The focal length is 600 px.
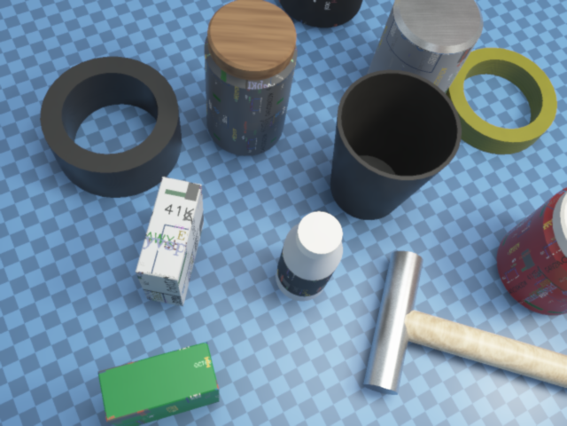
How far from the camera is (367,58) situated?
0.591 metres

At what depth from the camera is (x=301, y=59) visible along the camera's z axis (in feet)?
1.911

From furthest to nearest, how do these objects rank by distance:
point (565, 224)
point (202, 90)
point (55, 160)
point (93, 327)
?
1. point (202, 90)
2. point (55, 160)
3. point (93, 327)
4. point (565, 224)

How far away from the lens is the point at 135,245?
0.495 m

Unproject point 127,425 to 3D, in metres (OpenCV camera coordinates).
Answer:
(-0.108, 0.147, 0.418)

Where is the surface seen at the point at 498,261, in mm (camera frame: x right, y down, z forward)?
(182, 41, 512)

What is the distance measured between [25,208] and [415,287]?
32.6 cm

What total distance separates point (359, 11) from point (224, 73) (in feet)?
0.781

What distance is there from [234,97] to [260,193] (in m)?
0.104

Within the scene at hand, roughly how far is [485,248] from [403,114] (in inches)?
5.56

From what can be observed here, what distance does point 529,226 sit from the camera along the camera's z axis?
0.466 metres

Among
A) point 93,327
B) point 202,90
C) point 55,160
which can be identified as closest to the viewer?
point 93,327

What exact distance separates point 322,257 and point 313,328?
0.320 ft

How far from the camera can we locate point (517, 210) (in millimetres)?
542

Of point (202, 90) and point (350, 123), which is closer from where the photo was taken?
point (350, 123)

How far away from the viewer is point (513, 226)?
0.536m

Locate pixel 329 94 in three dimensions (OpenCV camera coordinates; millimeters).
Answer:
(43, -112, 570)

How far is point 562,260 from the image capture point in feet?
1.409

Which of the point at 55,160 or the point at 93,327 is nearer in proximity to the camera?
the point at 93,327

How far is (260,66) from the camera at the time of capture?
0.420 meters

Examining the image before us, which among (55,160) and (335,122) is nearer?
(55,160)

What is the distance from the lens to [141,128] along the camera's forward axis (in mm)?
537

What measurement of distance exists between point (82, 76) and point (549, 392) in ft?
1.498
